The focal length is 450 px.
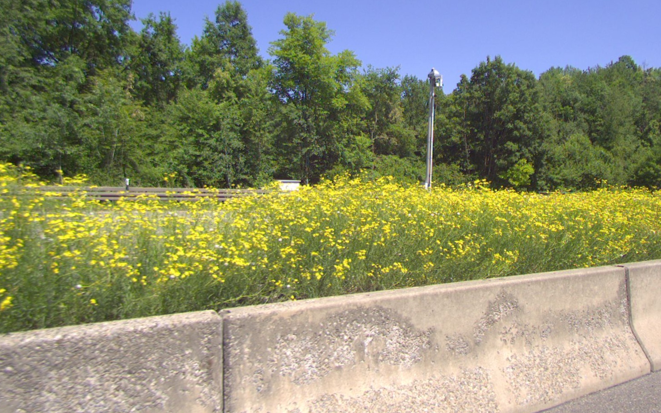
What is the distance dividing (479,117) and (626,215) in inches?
1553

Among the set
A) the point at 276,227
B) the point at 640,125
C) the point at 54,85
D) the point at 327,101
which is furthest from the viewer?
the point at 640,125

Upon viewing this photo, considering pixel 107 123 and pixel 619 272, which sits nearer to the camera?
pixel 619 272

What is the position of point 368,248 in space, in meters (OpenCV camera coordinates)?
(0.28, 0.29, 3.21)

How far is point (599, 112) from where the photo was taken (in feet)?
235

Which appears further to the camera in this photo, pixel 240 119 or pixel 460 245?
pixel 240 119

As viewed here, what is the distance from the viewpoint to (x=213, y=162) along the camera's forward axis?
31941mm

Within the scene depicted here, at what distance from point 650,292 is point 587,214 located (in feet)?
2.84

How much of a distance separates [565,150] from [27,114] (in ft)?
136

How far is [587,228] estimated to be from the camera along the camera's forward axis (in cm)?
413

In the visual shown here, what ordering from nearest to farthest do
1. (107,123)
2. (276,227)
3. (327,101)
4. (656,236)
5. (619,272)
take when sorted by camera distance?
(276,227)
(619,272)
(656,236)
(107,123)
(327,101)

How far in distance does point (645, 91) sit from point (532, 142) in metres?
55.2

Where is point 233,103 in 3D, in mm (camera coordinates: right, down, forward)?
(-7480, -7688, 34479)

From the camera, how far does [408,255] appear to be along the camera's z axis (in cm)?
332

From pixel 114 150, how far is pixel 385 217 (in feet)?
92.5

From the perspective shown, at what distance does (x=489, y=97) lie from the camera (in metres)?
42.0

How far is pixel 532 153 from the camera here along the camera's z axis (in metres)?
37.7

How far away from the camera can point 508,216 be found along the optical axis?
3.70 meters

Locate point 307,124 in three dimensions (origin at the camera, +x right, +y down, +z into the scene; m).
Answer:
(-1.72, -5.82, 32.88)

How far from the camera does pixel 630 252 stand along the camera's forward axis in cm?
453

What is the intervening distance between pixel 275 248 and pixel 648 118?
284ft

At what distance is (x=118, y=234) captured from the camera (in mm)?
2564

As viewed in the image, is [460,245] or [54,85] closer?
[460,245]
